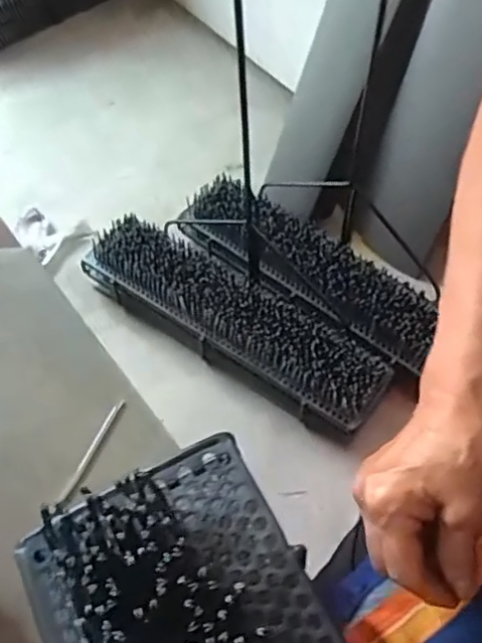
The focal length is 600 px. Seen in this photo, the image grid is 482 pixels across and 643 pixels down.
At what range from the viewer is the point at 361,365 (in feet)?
3.127

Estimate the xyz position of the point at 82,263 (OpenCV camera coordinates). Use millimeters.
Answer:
(-305, -112, 1153)

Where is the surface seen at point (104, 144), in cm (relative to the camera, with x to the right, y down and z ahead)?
(-34.1, -44.1, 149.8)

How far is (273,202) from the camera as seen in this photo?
1.135m

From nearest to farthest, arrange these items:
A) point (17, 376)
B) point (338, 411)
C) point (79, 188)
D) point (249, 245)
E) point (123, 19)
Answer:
1. point (17, 376)
2. point (338, 411)
3. point (249, 245)
4. point (79, 188)
5. point (123, 19)

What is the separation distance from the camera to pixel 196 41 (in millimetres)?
1641

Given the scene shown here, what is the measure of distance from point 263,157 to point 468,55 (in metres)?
0.873

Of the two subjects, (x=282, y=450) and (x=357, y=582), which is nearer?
(x=357, y=582)

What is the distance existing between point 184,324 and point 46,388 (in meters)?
0.557

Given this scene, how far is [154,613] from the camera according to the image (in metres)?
0.295

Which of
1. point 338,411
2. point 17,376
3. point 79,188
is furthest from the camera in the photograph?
point 79,188

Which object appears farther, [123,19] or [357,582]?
[123,19]

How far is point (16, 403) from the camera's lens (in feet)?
1.638

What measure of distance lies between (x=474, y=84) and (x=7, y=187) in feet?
3.765

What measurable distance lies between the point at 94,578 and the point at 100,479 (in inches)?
5.64

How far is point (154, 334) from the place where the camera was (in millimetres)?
1096

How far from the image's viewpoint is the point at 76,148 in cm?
148.5

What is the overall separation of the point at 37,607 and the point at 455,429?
262 mm

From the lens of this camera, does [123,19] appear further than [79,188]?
Yes

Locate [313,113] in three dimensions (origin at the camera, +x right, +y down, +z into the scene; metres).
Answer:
(0.151, -0.433, 1.253)

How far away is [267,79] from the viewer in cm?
161.6

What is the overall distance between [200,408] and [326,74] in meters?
0.699

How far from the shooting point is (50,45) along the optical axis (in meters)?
1.639
